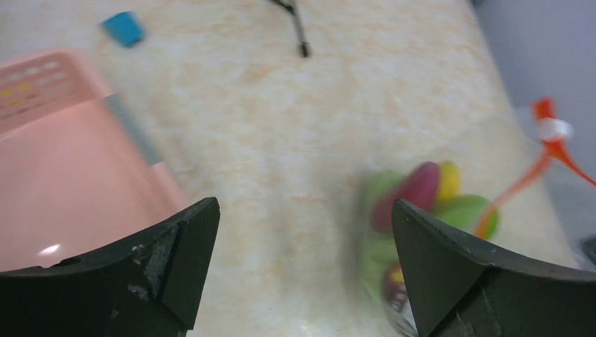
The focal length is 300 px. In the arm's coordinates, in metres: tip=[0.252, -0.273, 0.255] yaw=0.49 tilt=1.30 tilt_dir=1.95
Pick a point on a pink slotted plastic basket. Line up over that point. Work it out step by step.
Pink slotted plastic basket: at (90, 189)
Where the gripper would land: (230, 260)
Gap right in the picture ≈ -0.156 m
Gap up in the picture ≈ 0.066 m
Picture right, in the arm's axes = (cos(yaw), sin(yaw)) = (cos(0.49), sin(0.49)) = (0.882, 0.471)
Picture up, in the arm's axes = (-sin(yaw), cos(yaw)) = (-0.471, 0.882)
Move = gap right * picture right + gap up * picture up = -0.156 * (0.882, 0.471) + 0.066 * (-0.471, 0.882) = (-0.169, -0.015) m
Goal = tip + move = (0.252, -0.273) + (-0.169, -0.015) = (0.083, -0.288) m
Distance to move = sqrt((-0.169)^2 + (-0.015)^2) = 0.170 m
Lined up before the move (within 0.02 m)? 0.170 >= 0.02, so no
